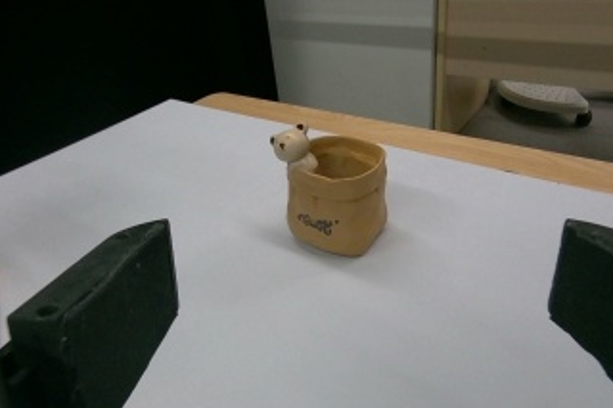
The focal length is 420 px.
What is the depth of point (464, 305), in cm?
28.8
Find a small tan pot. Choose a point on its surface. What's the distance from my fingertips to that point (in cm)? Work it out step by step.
Where the fingertips would meet: at (357, 234), depth: about 11.2 cm
Small tan pot: at (338, 207), depth: about 31.1 cm
Forward = object depth - fingertip depth = 31.1 - 11.2 = 19.9 cm
Right of the fingertips: about 0.1 cm
Down from the fingertips: about -0.8 cm
Distance = sqrt(forward^2 + right^2 + down^2) = sqrt(19.9^2 + 0.1^2 + (-0.8)^2) = 19.9 cm
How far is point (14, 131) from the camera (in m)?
1.03
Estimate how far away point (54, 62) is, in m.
1.06
